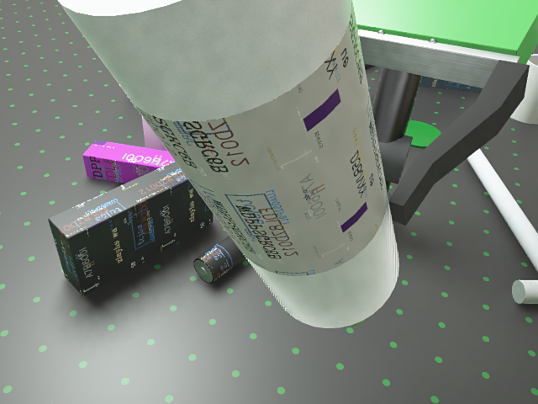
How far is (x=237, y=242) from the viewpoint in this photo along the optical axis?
0.24 metres

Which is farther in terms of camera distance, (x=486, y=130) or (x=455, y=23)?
(x=455, y=23)

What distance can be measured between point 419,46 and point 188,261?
0.38m

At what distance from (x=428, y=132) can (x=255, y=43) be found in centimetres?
77.7

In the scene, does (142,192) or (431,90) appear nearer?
(142,192)

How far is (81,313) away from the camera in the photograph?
50.8 centimetres

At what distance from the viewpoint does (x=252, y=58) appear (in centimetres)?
13.4

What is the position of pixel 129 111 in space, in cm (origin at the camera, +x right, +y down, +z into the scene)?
(-24.6, -15.9, 84.5)

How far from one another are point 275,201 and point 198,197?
41.0cm

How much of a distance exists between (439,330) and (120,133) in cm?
56.3

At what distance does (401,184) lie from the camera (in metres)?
0.24

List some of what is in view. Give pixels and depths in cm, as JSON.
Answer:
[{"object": "battery", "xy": [218, 260], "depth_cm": 53.9}, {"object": "bottle", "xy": [266, 135], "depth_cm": 15.8}]

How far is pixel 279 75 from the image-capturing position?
5.58 inches

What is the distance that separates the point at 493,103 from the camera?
250 millimetres

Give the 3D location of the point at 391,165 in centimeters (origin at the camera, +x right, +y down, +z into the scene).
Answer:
(14.3, -4.3, 56.5)

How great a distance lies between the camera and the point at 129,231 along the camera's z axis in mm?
527

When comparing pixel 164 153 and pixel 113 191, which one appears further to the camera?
pixel 164 153

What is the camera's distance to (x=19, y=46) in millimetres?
1029
